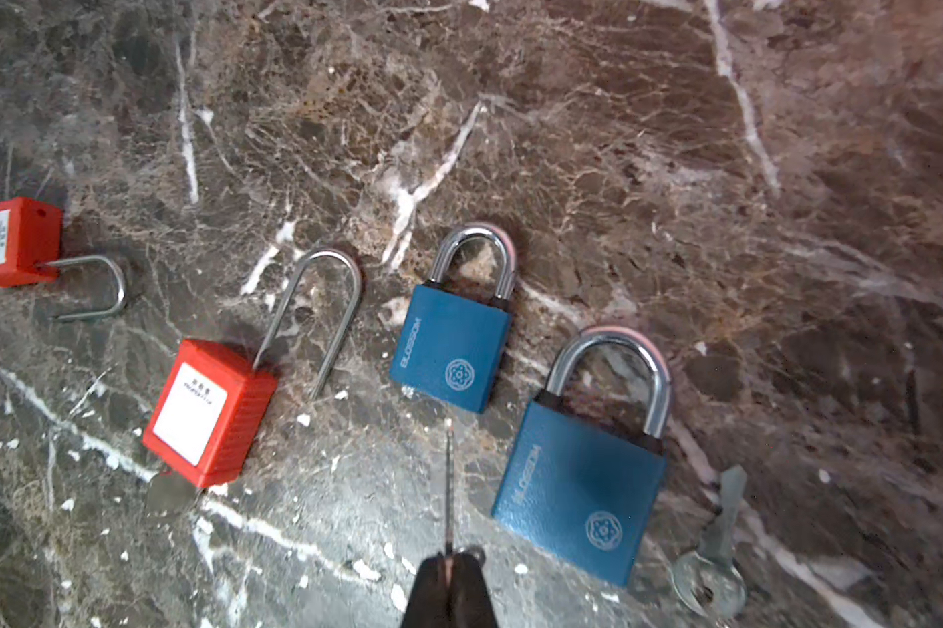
Input: Please, the length of the small blue padlock at (456,330)? Answer in centimeters. Answer in JSON.
Output: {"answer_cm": 6}
Input: What width must the gripper clear to close on the small blue padlock at (456,330)? Answer in centimeters. Answer in JSON.
Output: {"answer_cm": 4}
Input: What is the Euclidean distance between the metal key at (710,586) and the small blue padlock at (456,330)? Answer in centimeters. Answer in JSON.
Output: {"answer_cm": 11}
